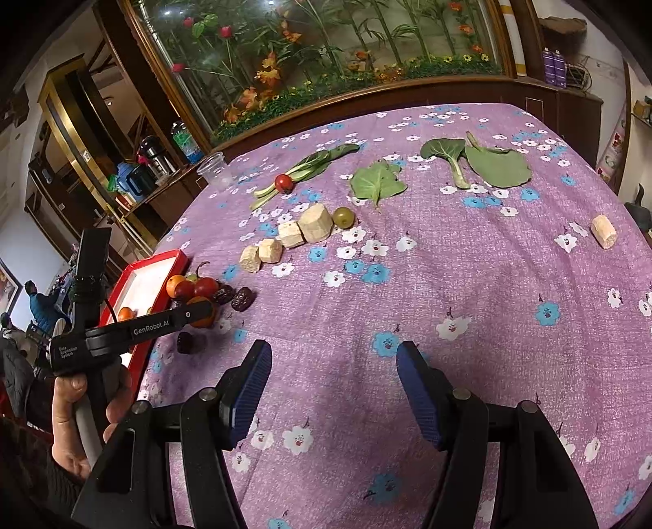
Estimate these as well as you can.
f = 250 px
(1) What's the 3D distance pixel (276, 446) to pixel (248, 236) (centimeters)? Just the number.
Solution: 28.2
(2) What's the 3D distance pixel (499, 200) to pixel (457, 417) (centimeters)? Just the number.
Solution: 25.2
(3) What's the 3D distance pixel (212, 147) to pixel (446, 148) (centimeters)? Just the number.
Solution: 148.7
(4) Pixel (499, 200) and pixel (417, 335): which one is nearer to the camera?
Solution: pixel (417, 335)
